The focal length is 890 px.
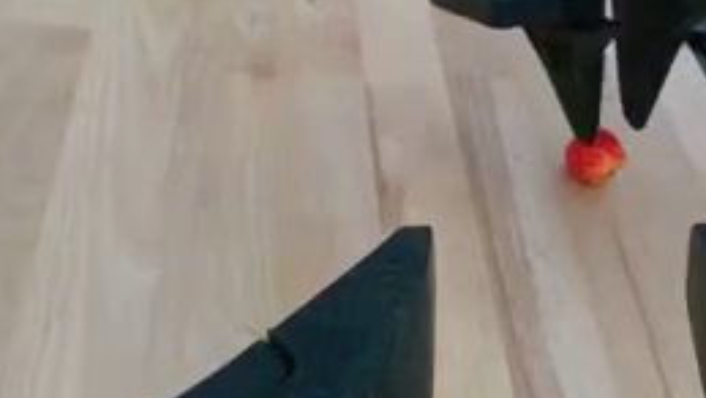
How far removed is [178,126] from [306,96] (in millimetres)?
68

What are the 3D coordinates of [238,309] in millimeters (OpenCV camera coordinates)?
(-44, 43, 367)

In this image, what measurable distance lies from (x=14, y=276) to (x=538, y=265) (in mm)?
220

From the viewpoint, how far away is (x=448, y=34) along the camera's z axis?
0.527 m

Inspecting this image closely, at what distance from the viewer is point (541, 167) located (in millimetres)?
460

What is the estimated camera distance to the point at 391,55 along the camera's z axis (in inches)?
19.73

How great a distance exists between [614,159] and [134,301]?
9.57 inches

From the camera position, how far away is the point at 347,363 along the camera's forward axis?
0.240 feet

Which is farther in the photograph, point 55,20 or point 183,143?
point 55,20

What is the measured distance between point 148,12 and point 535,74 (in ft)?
0.727

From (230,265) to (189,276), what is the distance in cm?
1.7

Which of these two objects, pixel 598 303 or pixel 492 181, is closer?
pixel 598 303

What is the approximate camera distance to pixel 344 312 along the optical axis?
83mm

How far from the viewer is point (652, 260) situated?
427 millimetres

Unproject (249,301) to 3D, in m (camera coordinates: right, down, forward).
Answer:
(-0.040, 0.040, 0.370)

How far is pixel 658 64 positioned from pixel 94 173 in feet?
0.856

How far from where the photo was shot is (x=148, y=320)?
356 mm

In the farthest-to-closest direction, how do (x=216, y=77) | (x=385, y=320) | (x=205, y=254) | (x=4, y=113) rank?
(x=216, y=77)
(x=4, y=113)
(x=205, y=254)
(x=385, y=320)

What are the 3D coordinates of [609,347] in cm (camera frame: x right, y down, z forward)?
(11.3, 6.5, 38.6)

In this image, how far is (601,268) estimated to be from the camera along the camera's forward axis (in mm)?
418

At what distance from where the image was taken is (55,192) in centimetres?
39.0

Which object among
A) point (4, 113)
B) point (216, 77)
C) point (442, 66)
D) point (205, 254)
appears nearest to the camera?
point (205, 254)

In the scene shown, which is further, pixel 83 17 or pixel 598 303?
pixel 83 17
